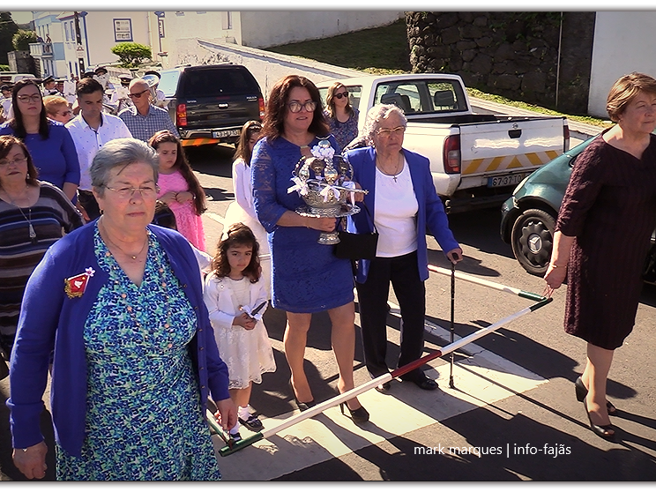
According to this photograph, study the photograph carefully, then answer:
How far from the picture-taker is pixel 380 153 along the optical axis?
4.15 m

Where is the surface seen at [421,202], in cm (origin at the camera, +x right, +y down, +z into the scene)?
(58, -27, 419)

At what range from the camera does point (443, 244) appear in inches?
165

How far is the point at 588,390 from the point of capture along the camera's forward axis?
4.09 m

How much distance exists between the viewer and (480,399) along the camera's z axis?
4.42m

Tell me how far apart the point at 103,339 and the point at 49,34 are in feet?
40.2

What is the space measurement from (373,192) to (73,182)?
2.90 m

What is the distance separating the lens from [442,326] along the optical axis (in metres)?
5.68

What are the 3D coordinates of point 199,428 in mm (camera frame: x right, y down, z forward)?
(-492, 702, 2585)

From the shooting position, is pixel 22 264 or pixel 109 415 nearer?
pixel 109 415

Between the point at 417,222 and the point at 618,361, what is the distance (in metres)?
1.97

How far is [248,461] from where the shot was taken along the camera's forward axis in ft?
12.6

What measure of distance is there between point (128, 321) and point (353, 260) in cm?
207

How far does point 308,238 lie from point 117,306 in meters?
1.72

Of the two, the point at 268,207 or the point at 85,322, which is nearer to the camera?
the point at 85,322

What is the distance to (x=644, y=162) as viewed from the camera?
3749mm

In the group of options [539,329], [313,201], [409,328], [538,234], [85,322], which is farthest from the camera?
[538,234]

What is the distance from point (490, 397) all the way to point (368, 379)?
0.86 meters

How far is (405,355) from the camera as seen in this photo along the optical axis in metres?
4.52

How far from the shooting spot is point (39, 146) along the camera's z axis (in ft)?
18.5

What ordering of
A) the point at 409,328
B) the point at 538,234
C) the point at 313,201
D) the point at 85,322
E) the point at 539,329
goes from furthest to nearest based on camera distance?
the point at 538,234 > the point at 539,329 > the point at 409,328 > the point at 313,201 > the point at 85,322

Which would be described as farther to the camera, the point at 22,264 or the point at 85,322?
the point at 22,264

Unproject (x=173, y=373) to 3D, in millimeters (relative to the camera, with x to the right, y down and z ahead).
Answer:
(-567, 467, 2466)
